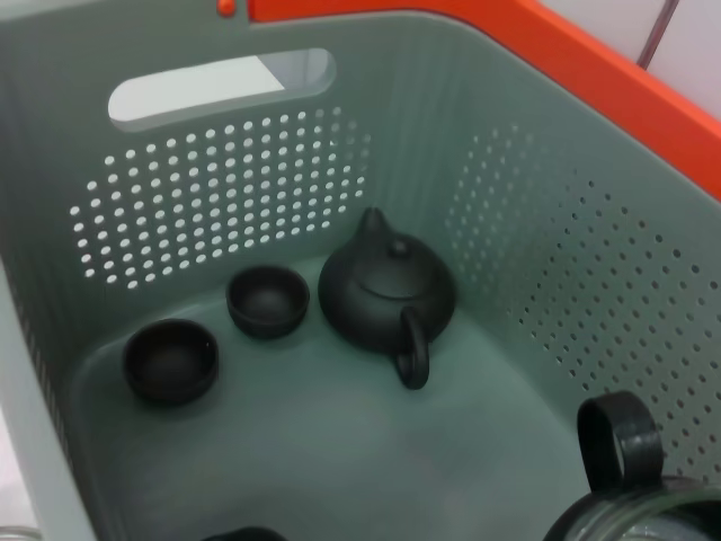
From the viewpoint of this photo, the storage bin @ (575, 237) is 13.8in away.
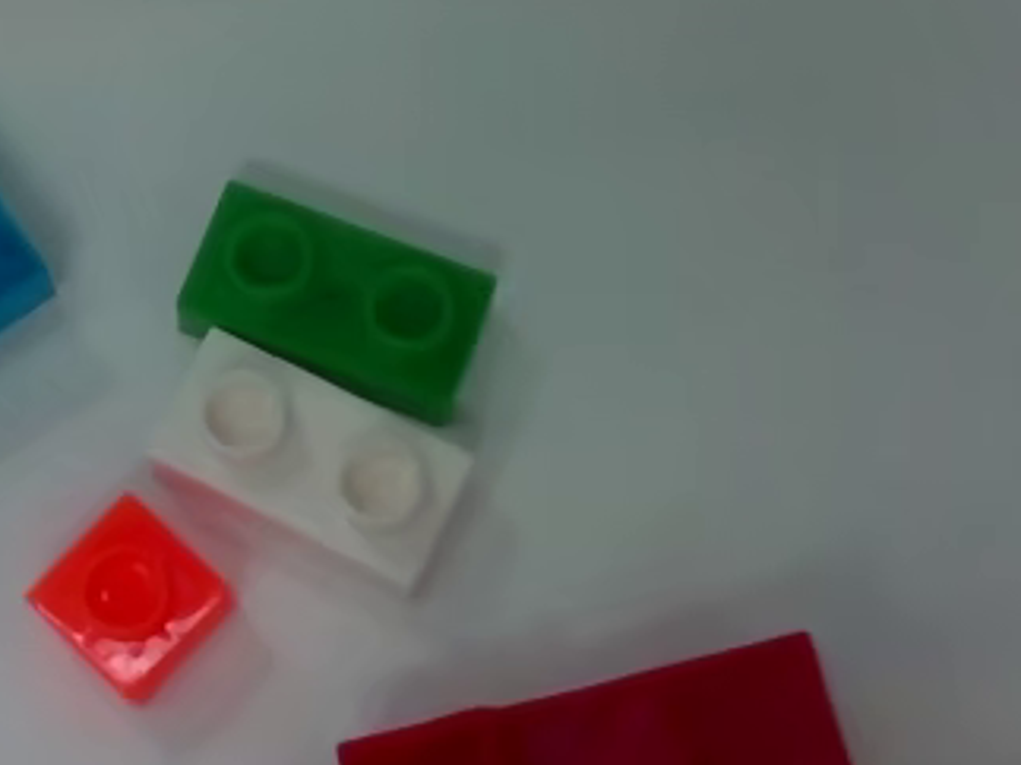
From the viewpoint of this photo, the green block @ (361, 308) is 7.9in away.
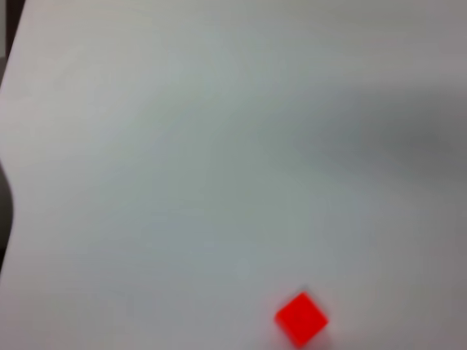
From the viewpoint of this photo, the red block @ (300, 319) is 8.1in away.
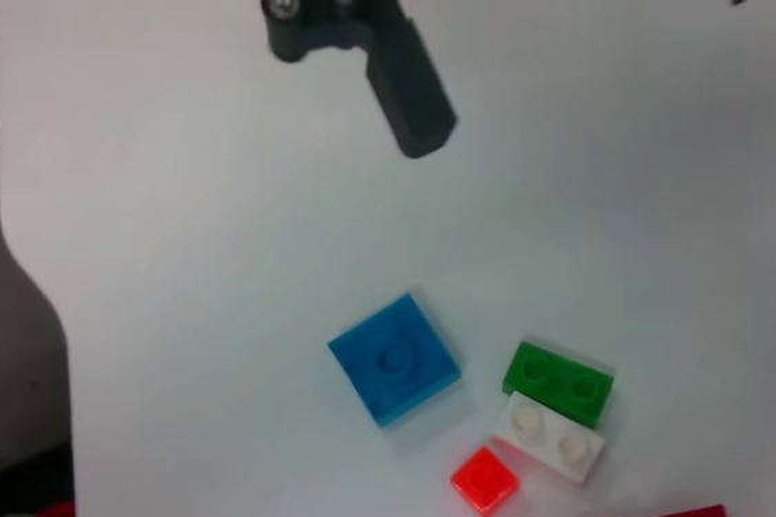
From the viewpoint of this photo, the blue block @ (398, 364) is 10.4in away.
